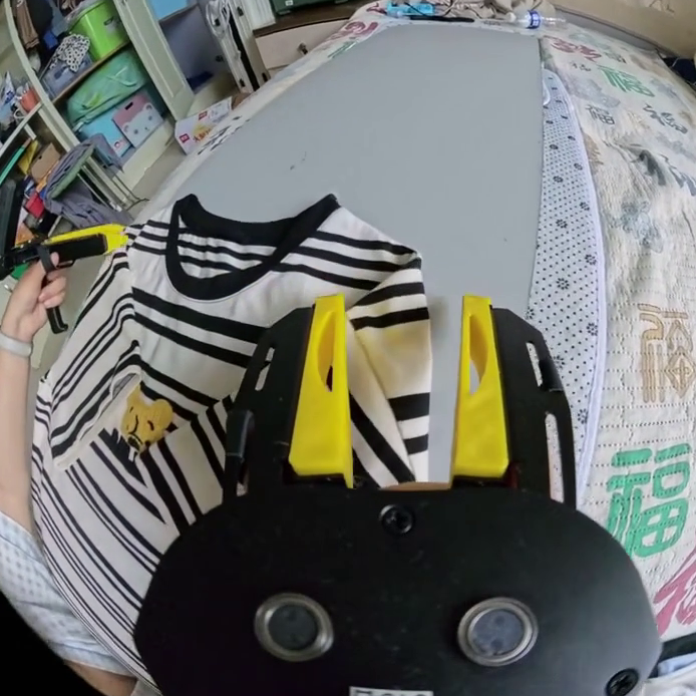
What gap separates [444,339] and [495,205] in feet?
0.532

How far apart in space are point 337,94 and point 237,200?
0.996ft

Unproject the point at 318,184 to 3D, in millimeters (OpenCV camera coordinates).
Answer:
(-42, -194, 307)

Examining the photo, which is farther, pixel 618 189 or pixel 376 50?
pixel 376 50

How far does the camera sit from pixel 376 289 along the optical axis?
0.209m

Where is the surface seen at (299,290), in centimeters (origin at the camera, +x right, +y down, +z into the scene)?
(-4.3, -4.9, 24.6)

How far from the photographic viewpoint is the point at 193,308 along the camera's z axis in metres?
0.282

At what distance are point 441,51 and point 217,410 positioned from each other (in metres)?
0.841

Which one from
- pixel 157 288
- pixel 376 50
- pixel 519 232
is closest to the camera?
pixel 519 232

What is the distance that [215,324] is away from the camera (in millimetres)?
268

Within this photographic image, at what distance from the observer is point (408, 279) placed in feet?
0.672

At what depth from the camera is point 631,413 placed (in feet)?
0.530

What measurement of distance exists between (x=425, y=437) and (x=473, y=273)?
0.147 metres

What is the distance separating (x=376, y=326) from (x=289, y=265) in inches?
4.35

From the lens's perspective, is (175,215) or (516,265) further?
(175,215)

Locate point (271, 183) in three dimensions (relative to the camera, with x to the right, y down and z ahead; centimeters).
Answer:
(-10.9, -21.0, 32.9)

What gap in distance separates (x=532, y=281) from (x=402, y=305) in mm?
126

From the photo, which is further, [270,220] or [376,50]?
[376,50]

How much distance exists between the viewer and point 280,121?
398mm

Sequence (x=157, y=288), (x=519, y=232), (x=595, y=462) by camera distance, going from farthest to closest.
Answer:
(x=157, y=288) > (x=519, y=232) > (x=595, y=462)

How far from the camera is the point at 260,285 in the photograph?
262mm

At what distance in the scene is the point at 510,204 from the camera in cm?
23.9

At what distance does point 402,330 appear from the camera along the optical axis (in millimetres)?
199
